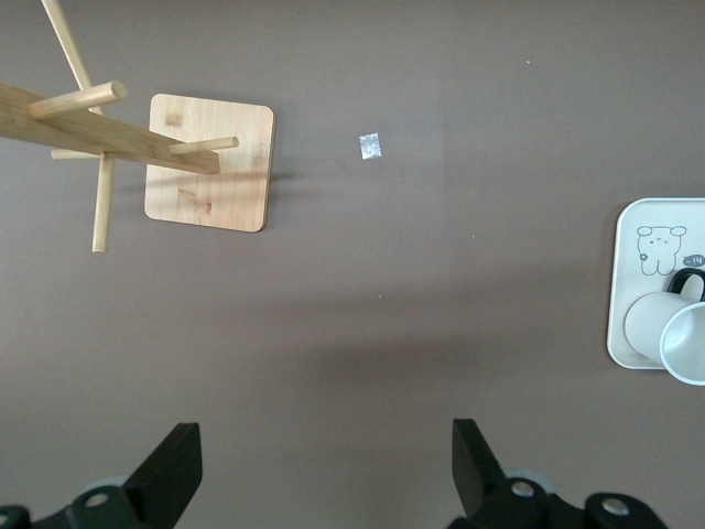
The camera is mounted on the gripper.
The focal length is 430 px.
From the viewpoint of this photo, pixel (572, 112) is 0.520 m away.
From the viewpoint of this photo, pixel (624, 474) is 0.579 m away.
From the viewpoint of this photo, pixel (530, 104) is 0.522 m away.
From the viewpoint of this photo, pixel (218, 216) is 0.560 m away.
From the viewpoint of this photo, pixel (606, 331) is 0.555 m away.
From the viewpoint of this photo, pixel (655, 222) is 0.530 m away.
